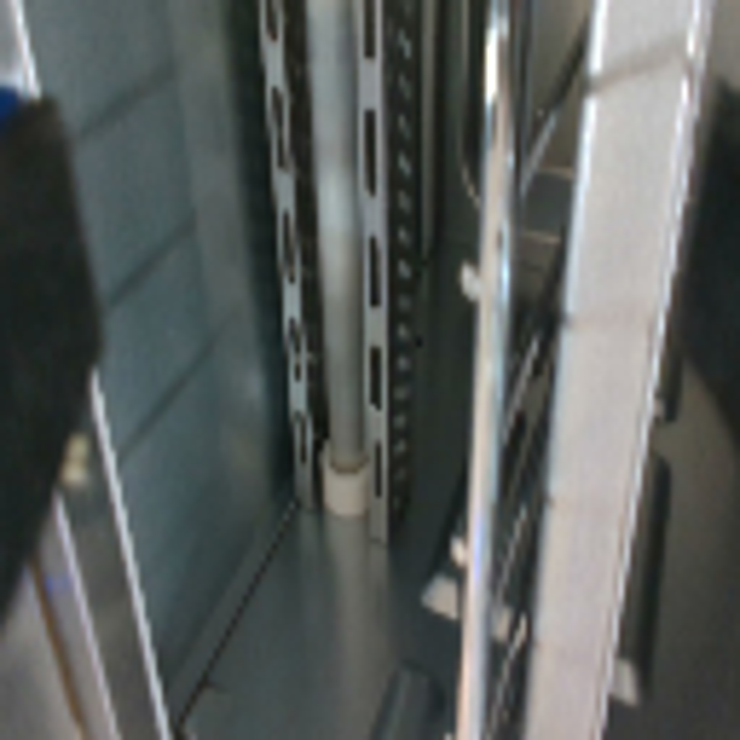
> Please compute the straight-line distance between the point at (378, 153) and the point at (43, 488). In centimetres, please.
9.5 cm or so.
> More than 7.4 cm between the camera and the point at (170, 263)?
yes
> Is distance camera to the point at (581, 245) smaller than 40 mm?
no
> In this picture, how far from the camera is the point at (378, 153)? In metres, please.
0.173 m from the camera.
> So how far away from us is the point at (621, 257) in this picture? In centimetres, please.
9.0 cm.
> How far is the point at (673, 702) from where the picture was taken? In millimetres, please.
Approximately 179 mm.
